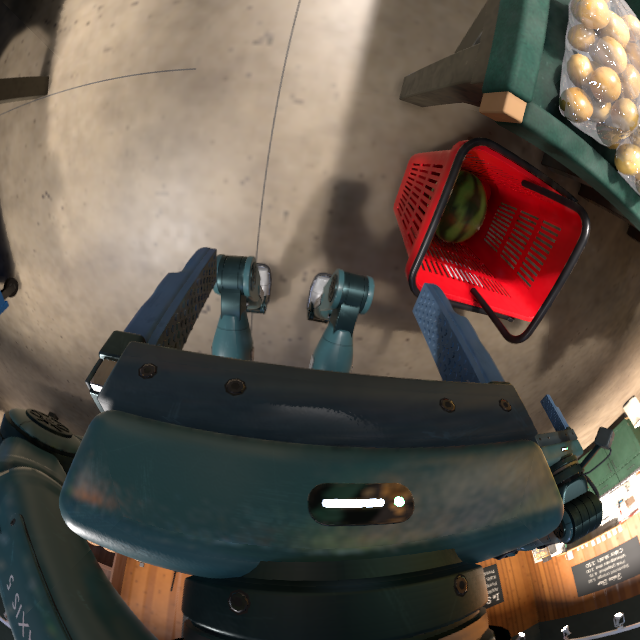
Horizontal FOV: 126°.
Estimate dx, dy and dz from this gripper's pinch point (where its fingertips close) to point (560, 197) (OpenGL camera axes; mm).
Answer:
(478, 223, -252)

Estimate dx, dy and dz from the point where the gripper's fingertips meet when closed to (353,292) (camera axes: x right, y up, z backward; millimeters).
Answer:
(81, 46, -552)

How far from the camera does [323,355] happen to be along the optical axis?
747mm

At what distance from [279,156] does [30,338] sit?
82.49 inches

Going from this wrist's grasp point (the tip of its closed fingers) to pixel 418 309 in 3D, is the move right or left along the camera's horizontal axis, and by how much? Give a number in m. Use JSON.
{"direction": "right", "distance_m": 0.054}

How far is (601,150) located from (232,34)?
1031 mm

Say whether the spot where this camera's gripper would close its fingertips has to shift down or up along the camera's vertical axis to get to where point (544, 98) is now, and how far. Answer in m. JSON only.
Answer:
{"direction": "up", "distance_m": 0.262}

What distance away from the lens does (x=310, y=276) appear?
115.3 centimetres

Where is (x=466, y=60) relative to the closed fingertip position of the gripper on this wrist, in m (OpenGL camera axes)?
(0.276, 0.469, -0.192)

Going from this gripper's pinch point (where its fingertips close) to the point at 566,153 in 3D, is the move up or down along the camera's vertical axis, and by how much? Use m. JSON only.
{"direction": "up", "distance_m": 0.192}

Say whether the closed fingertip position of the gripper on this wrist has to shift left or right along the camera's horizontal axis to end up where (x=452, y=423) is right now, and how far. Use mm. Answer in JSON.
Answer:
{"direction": "right", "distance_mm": 30}

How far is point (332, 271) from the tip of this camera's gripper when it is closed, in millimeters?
1005

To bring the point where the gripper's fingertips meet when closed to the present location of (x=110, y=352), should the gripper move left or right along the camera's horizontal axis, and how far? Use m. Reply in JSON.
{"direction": "left", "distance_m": 0.061}

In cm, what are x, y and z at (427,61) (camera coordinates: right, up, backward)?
(35.6, 85.6, -64.7)

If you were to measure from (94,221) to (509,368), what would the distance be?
2.36 m

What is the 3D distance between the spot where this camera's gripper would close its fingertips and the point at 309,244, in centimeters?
95.6

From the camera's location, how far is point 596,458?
258.6cm

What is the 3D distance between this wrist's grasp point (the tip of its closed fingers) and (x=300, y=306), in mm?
1091

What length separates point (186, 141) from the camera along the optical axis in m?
0.81

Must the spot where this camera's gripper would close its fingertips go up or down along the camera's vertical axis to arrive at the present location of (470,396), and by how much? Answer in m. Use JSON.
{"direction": "down", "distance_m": 0.041}
